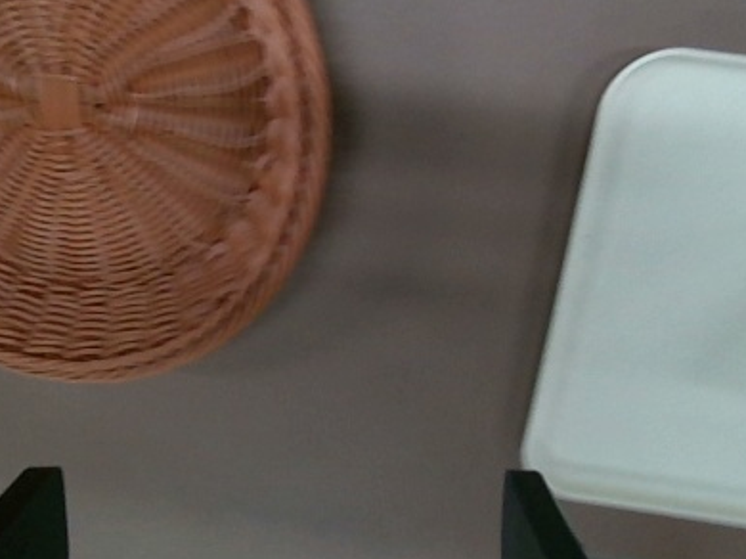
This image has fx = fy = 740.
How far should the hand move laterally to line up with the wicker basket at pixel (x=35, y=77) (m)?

0.15 m left

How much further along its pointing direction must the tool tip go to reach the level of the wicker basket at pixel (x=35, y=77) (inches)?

10 in

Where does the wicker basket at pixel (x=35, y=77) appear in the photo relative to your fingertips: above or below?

above

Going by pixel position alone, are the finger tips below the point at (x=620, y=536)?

no

